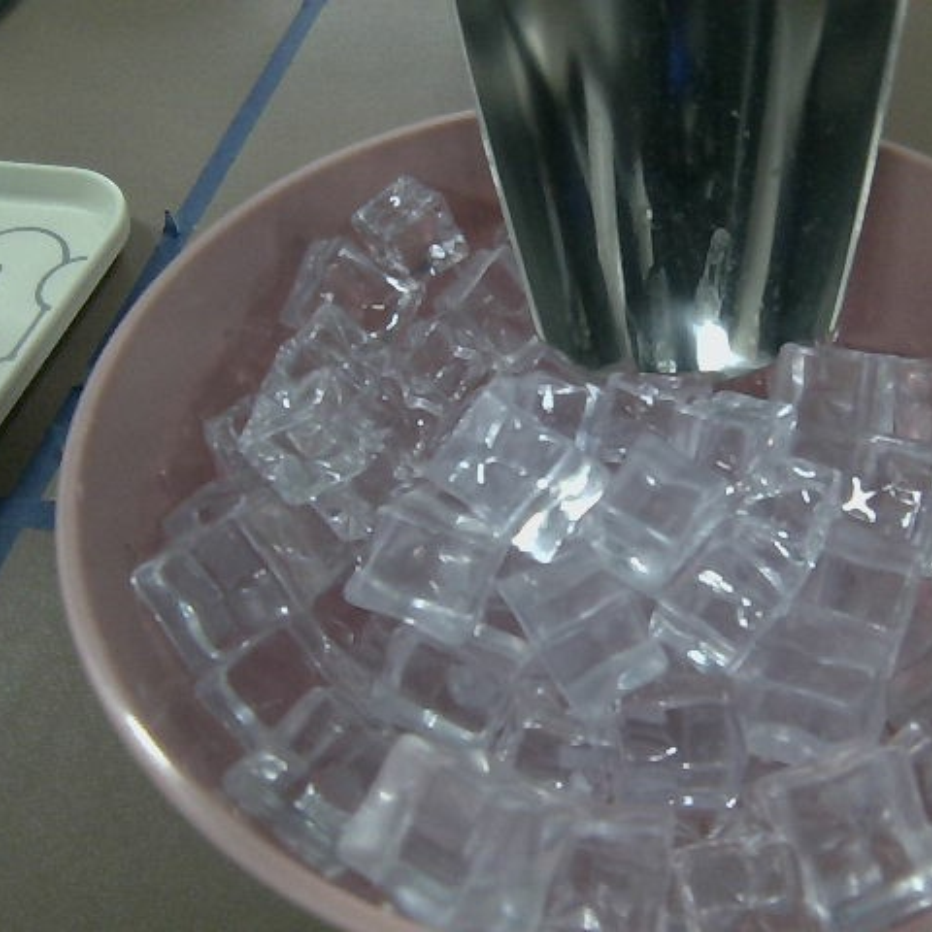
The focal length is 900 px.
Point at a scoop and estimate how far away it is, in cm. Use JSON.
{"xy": [682, 146], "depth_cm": 14.1}
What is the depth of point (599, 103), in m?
0.137
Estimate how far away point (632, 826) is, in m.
0.143
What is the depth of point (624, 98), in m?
0.136
